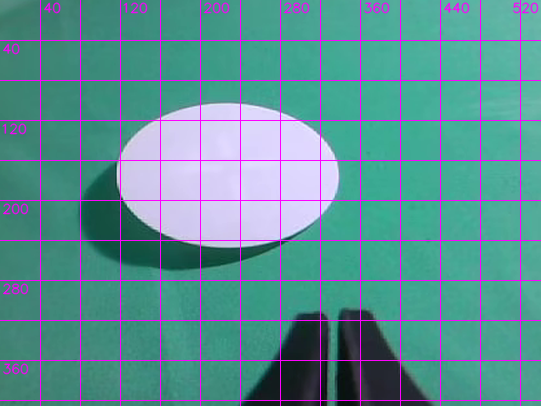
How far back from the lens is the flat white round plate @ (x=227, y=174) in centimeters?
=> around 35 cm
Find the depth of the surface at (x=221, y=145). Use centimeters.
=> around 36 cm
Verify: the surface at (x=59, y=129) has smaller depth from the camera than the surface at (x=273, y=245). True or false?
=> false
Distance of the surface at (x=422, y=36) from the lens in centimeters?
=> around 46 cm
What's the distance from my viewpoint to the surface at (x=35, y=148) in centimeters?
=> around 39 cm
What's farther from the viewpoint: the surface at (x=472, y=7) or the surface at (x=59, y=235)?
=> the surface at (x=472, y=7)
